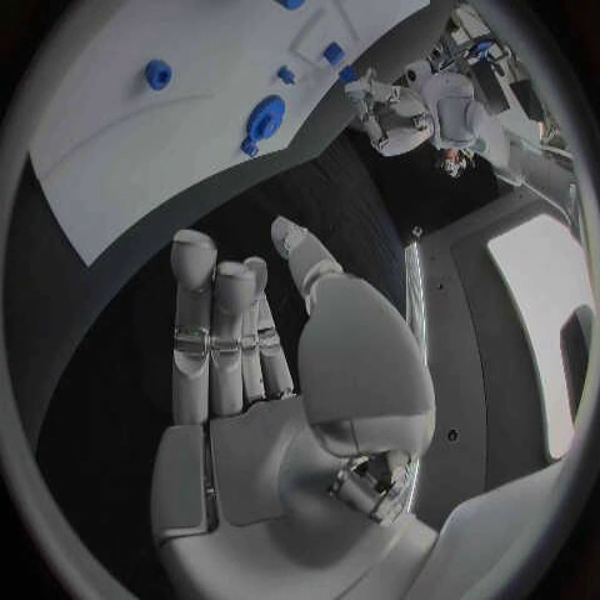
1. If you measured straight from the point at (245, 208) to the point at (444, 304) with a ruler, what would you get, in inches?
109.6 inches
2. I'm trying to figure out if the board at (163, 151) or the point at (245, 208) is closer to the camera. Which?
The board at (163, 151)
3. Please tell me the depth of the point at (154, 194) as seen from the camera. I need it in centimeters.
12.6 centimeters
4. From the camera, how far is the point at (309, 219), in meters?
1.150 meters
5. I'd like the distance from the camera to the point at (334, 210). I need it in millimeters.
1381 millimeters
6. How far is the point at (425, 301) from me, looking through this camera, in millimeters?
2196 millimeters
